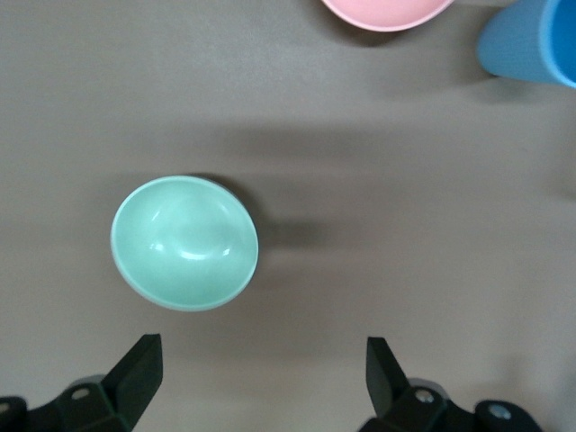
The surface at x=355, y=171 is at a depth of 35.5 cm.
The surface at x=253, y=66 is at a depth of 31.9 cm.
From the lens, the surface at x=276, y=179 is about 35.6 cm away.
The range from the camera to the surface at x=341, y=165 is 35.2 cm.
Comparing the surface at x=140, y=207 and the surface at x=34, y=354, the more distant object is the surface at x=34, y=354.
